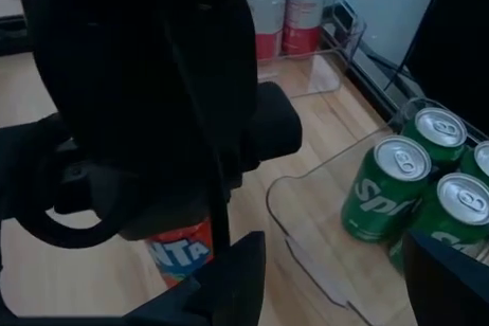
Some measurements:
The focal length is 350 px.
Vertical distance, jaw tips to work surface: 0.268 metres
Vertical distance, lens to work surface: 0.367 metres
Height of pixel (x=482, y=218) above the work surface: 0.128 metres
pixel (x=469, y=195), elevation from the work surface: 0.127 metres
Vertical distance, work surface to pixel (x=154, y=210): 0.218 metres
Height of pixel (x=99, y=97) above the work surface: 0.292 metres
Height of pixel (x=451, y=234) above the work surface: 0.110 metres
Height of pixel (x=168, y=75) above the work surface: 0.294 metres
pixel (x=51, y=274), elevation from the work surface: 0.000 metres
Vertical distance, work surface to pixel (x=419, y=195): 0.106 metres
